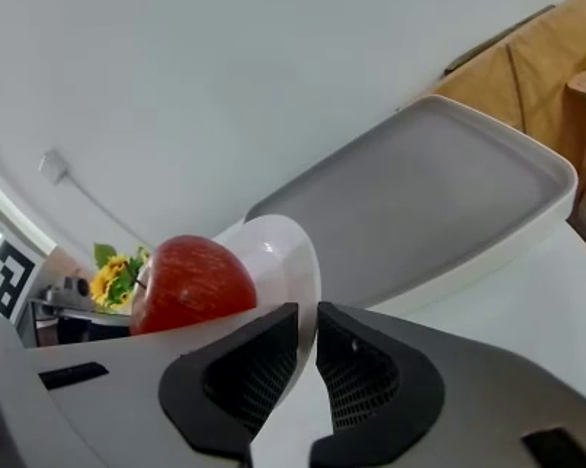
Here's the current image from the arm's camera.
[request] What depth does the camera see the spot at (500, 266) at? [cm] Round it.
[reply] 13cm
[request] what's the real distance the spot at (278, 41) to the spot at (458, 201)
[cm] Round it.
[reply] 46cm
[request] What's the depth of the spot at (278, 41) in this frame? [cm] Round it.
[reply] 36cm
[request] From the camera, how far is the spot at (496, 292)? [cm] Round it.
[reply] 13cm
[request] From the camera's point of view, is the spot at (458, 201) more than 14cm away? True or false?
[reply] True
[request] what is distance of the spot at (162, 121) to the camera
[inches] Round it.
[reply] 18in
